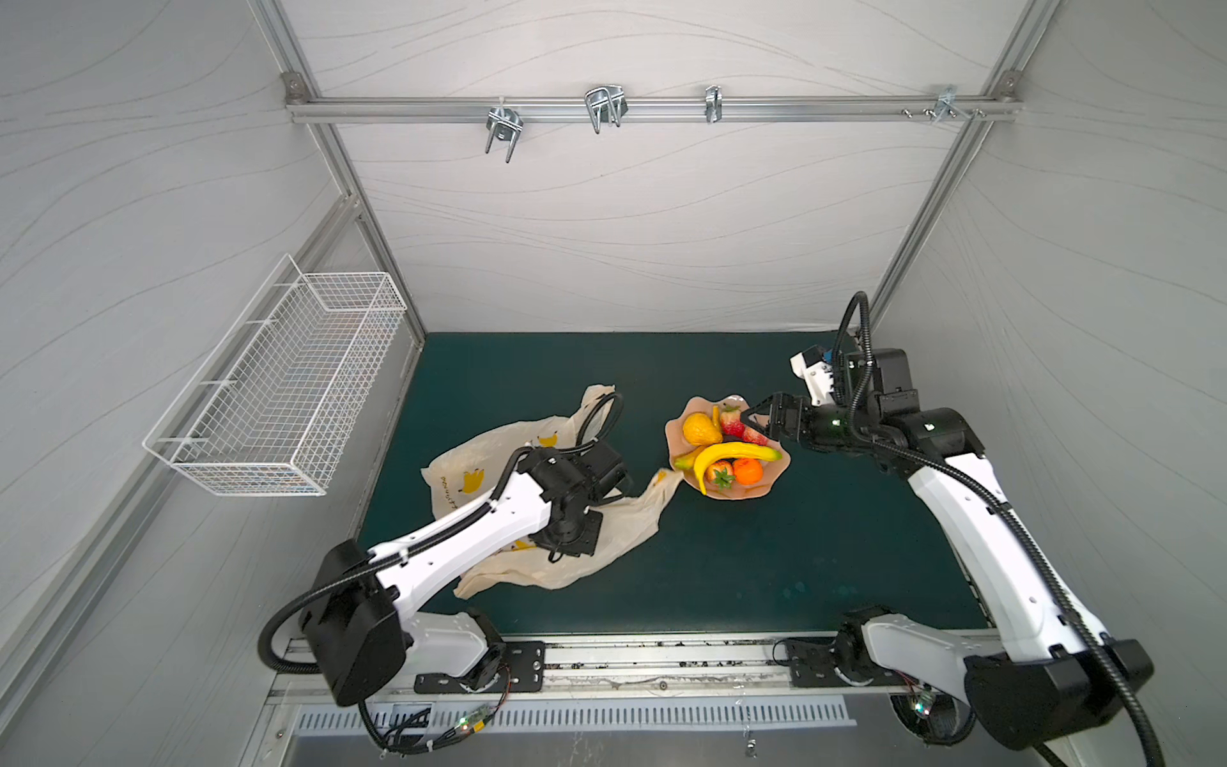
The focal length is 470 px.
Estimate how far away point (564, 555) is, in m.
0.685
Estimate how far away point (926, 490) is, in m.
0.492
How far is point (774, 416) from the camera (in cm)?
64.2
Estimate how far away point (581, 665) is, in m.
0.765
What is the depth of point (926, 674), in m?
0.549
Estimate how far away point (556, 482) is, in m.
0.552
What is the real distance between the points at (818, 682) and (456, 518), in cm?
63.8
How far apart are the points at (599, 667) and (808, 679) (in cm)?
33.4
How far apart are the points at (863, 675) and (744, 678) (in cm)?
17.6
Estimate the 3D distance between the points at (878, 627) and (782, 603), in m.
0.215
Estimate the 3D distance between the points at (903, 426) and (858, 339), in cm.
85.7
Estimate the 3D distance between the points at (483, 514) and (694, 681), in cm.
49.5
